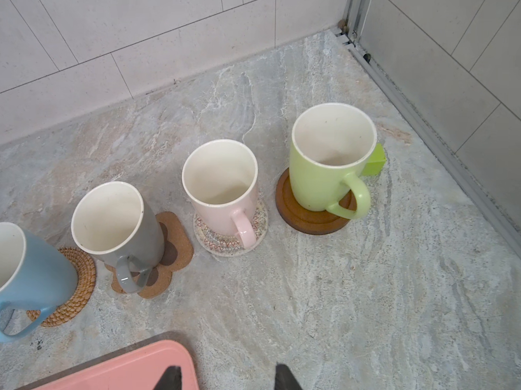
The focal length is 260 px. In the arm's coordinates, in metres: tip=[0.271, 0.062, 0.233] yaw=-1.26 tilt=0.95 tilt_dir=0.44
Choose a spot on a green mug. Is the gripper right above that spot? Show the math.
Green mug: pixel (334, 132)
Going straight down, the gripper lands at: (261, 375)
Offset right in the image ≈ 0.106 m
Offset up in the image ≈ 0.237 m
Image right, in the arm's axes = (cos(yaw), sin(yaw)) = (cos(-1.26), sin(-1.26)) = (0.306, -0.952)
Image up, in the arm's axes = (-sin(yaw), cos(yaw)) = (0.952, 0.306)
Move = offset right × image right + offset up × image up = 0.106 × (0.306, -0.952) + 0.237 × (0.952, 0.306) = (0.258, -0.028) m
New position = tip + move = (0.271, 0.062) + (0.258, -0.028) = (0.529, 0.034) m
Length of the move = √(0.258² + (-0.028)²) = 0.260 m
Lined up (within 0.02 m)? 0.260 ≥ 0.02, so no
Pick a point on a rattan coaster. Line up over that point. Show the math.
Rattan coaster: pixel (83, 293)
Going straight down, the gripper lands at: (261, 375)
Offset right in the image ≈ -0.238 m
Offset up in the image ≈ 0.092 m
Image right, in the arm's axes = (cos(yaw), sin(yaw)) = (cos(-1.26), sin(-1.26)) = (0.306, -0.952)
Image up, in the arm's axes = (-sin(yaw), cos(yaw)) = (0.952, 0.306)
Move = offset right × image right + offset up × image up = -0.238 × (0.306, -0.952) + 0.092 × (0.952, 0.306) = (0.015, 0.255) m
New position = tip + move = (0.271, 0.062) + (0.015, 0.255) = (0.286, 0.317) m
Length of the move = √(0.015² + 0.255²) = 0.255 m
Already lined up (within 0.02 m)? 0.255 ≥ 0.02, so no
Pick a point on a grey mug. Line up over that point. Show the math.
Grey mug: pixel (127, 251)
Going straight down, the gripper lands at: (261, 375)
Offset right in the image ≈ -0.125 m
Offset up in the image ≈ 0.105 m
Image right, in the arm's axes = (cos(yaw), sin(yaw)) = (cos(-1.26), sin(-1.26)) = (0.306, -0.952)
Image up, in the arm's axes = (-sin(yaw), cos(yaw)) = (0.952, 0.306)
Move = offset right × image right + offset up × image up = -0.125 × (0.306, -0.952) + 0.105 × (0.952, 0.306) = (0.062, 0.151) m
New position = tip + move = (0.271, 0.062) + (0.062, 0.151) = (0.333, 0.213) m
Length of the move = √(0.062² + 0.151²) = 0.163 m
Already lined up (within 0.02 m)? 0.163 ≥ 0.02, so no
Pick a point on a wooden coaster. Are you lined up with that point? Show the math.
Wooden coaster: pixel (311, 222)
Going straight down, the gripper lands at: (261, 375)
Offset right in the image ≈ 0.077 m
Offset up in the image ≈ 0.167 m
Image right, in the arm's axes = (cos(yaw), sin(yaw)) = (cos(-1.26), sin(-1.26)) = (0.306, -0.952)
Image up, in the arm's axes = (-sin(yaw), cos(yaw)) = (0.952, 0.306)
Move = offset right × image right + offset up × image up = 0.077 × (0.306, -0.952) + 0.167 × (0.952, 0.306) = (0.183, -0.022) m
New position = tip + move = (0.271, 0.062) + (0.183, -0.022) = (0.454, 0.040) m
Length of the move = √(0.183² + (-0.022)²) = 0.184 m
Lined up (within 0.02 m)? 0.184 ≥ 0.02, so no
